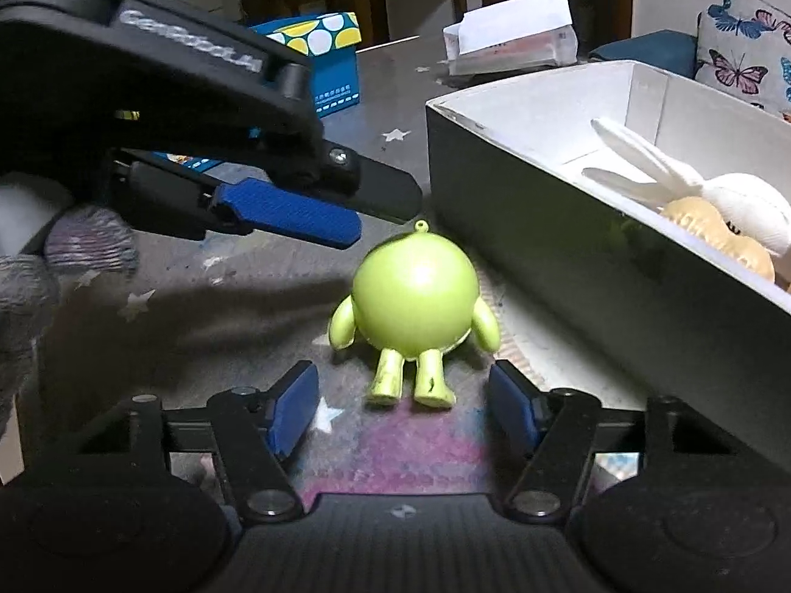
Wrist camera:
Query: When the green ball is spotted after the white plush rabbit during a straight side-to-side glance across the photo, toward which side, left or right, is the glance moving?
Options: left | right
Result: left
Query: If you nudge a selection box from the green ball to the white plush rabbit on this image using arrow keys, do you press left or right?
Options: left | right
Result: right
